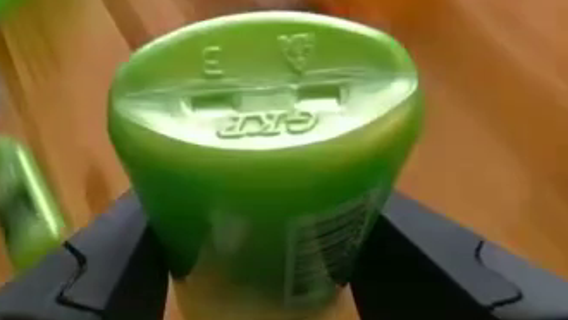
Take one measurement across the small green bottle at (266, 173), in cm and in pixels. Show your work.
Real size ~ 3.9 cm
Endpoints: (148, 222), (422, 109)
Size in pixels = sqrt((422 - 148)**2 + (222 - 109)**2) = 296 px
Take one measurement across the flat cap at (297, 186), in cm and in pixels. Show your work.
Real size ~ 4.5 cm
Endpoints: (226, 16), (341, 290)
Size in pixels = sqrt((341 - 226)**2 + (290 - 16)**2) = 297 px
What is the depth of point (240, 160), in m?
0.061
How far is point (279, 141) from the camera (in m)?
0.062
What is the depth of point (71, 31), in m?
0.422
